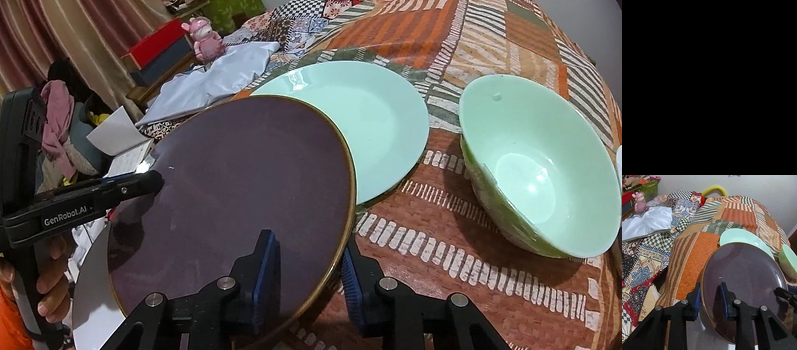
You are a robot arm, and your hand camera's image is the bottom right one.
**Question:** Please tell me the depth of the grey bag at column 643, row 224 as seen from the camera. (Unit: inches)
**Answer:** 13.7 in.

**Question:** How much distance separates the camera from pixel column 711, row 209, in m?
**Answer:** 0.408 m.

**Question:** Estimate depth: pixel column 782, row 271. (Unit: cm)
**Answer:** 21.6 cm.

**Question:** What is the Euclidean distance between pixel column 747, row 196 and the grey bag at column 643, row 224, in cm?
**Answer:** 153.4 cm.

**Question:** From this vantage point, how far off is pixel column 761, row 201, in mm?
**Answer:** 1099 mm.

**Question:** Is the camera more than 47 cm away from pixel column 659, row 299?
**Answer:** No.

